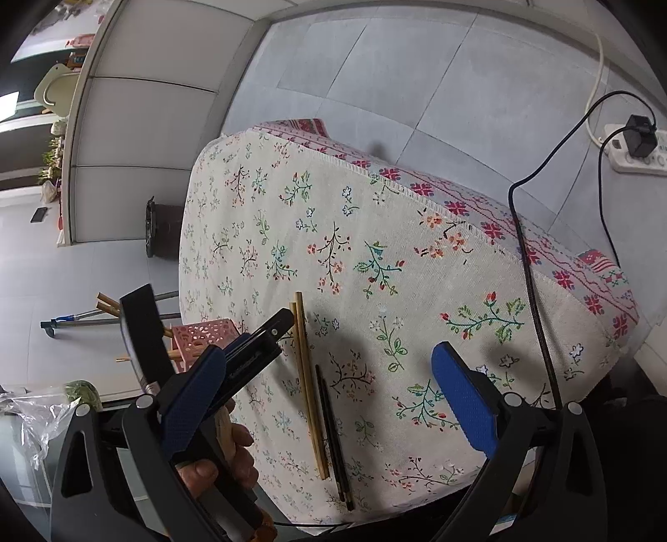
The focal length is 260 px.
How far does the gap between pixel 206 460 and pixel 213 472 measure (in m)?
0.010

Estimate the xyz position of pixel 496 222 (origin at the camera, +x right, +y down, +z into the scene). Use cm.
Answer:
(10.9, -3.5, 14.0)

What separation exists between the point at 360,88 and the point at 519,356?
1.997ft

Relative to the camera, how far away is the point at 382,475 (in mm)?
192

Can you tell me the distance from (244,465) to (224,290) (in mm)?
285

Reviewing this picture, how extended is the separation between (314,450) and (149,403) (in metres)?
0.260

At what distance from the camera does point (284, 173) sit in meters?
0.253

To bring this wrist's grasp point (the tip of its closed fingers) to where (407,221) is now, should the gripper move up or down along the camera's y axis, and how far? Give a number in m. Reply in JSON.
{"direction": "up", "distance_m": 0.073}

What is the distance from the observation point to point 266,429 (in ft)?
1.131

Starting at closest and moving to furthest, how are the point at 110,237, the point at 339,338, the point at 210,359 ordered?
1. the point at 210,359
2. the point at 339,338
3. the point at 110,237

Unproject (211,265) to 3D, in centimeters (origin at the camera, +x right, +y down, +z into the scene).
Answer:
(-20.0, -1.7, 40.3)

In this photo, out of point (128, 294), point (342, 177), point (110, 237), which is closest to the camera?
point (128, 294)

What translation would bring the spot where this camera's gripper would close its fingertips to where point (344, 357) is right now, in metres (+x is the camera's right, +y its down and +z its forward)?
(0.012, 0.037, 0.092)

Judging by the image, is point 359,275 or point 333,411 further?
point 333,411

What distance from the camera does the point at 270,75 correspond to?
740 millimetres

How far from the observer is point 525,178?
0.292 m

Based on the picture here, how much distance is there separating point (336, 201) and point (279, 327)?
0.385ft

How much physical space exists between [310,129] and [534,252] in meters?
0.352

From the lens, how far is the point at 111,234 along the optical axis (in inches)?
37.14

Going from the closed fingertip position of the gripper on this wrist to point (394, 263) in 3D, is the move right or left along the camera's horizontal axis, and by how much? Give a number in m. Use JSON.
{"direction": "right", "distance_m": 0.045}

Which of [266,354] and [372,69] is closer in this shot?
[266,354]

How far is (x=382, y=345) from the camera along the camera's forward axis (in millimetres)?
193

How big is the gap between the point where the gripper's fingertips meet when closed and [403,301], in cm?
7.2

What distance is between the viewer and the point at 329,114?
55.7 cm

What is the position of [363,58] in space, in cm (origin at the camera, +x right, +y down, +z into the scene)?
(8.4, -53.6, 46.2)

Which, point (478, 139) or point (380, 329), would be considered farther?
point (478, 139)

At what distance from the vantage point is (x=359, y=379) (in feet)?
0.694
